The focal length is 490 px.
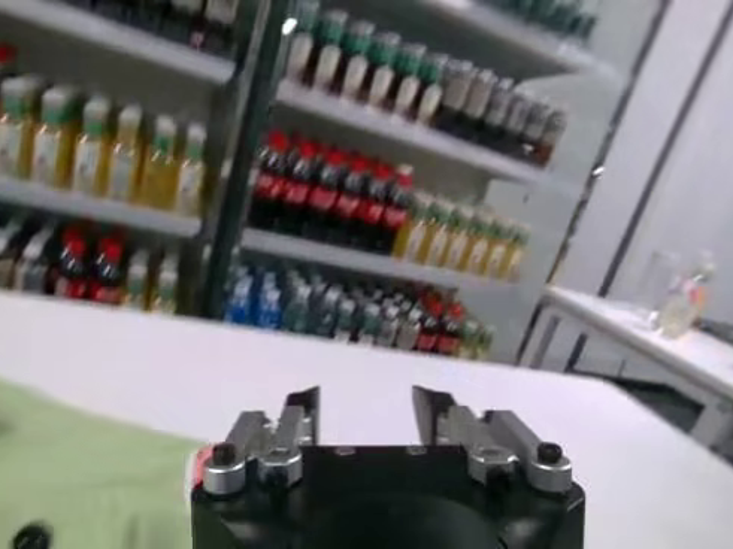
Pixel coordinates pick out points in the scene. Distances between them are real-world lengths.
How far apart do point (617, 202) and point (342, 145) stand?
157.2cm

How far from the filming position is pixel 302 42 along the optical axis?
115.5 cm

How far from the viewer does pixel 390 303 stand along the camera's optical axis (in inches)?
58.79

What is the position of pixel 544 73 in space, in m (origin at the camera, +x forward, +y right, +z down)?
(1.602, 0.563, -0.638)

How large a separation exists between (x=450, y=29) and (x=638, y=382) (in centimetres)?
218.6

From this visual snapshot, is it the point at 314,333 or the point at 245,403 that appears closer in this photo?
the point at 245,403

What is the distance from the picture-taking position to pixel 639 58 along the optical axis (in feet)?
4.526

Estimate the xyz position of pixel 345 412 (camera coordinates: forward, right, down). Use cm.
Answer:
(42.5, -1.9, 12.0)

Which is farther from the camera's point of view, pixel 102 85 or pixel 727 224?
pixel 727 224

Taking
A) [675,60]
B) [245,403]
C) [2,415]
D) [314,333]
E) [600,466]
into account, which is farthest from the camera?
[675,60]

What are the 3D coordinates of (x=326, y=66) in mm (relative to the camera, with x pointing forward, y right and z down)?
(1197, -99, -505)

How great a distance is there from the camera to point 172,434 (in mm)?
325

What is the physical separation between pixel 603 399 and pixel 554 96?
47.36 inches

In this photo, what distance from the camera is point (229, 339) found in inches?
18.57

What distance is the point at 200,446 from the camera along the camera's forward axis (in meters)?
0.324

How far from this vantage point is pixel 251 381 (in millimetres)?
420

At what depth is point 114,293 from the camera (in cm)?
112.2

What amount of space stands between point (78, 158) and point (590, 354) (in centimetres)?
258.2

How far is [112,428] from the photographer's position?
311 millimetres

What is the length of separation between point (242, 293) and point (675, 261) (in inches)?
47.72

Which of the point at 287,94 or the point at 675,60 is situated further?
the point at 675,60

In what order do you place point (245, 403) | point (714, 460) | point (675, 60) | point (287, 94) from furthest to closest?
point (675, 60) → point (287, 94) → point (714, 460) → point (245, 403)

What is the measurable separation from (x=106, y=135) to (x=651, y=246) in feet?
8.407
